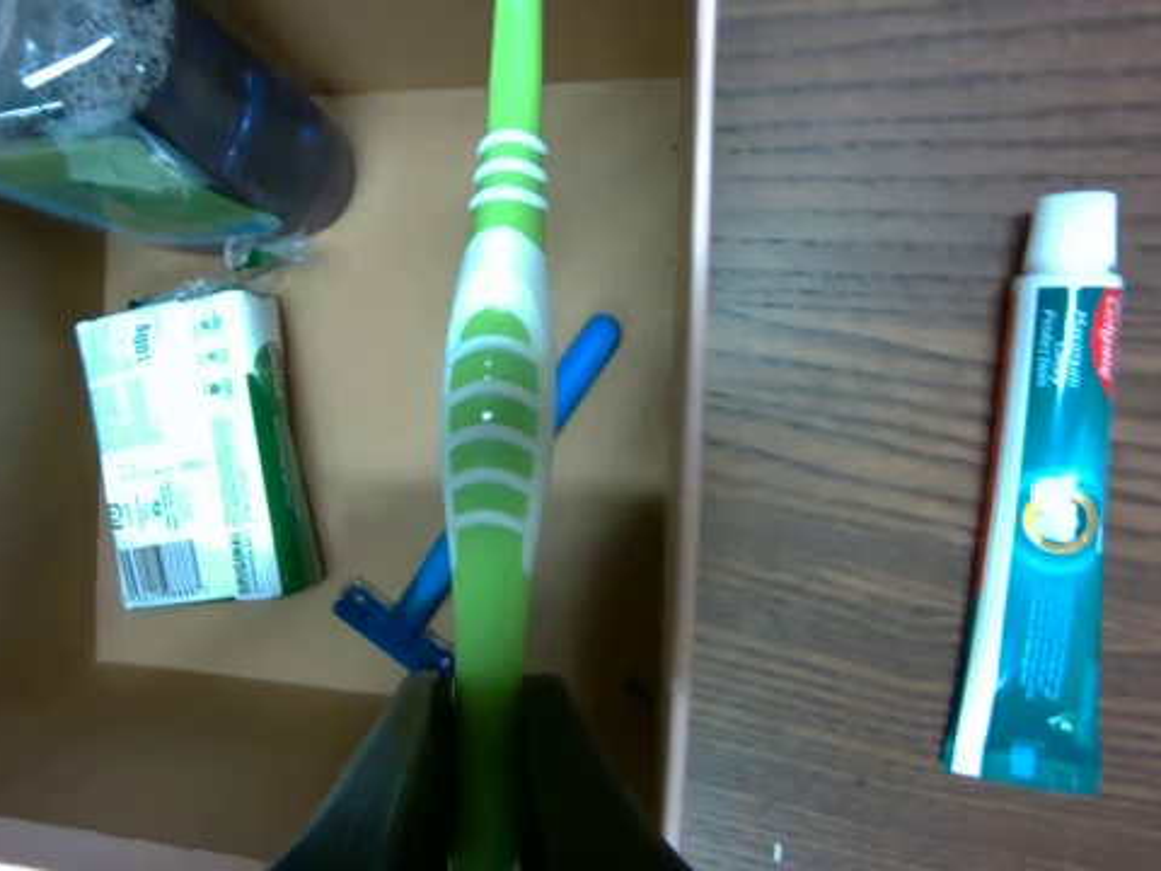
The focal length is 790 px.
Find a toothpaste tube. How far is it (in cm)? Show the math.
Location: (1038, 593)
Opposite edges: (1021, 784), (1049, 195)
Apparent size = √((1049 - 1021)² + (784 - 195)²) = 590 px
Physical size ≈ 14.6 cm
Depth = focal length · physical size / apparent size = 790 · 14.6 / 590 = 19.5 cm
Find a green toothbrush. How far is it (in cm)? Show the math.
Location: (497, 385)
Opposite edges: (443, 434), (549, 436)
Apparent size = √((549 - 443)² + (436 - 434)²) = 106 px
Physical size ≈ 1.2 cm
Depth = focal length · physical size / apparent size = 790 · 1.2 / 106 = 8.9 cm
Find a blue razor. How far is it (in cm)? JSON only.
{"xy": [586, 364], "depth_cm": 21.7}
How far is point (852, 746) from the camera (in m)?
0.21
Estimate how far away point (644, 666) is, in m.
0.22
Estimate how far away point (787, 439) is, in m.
0.21
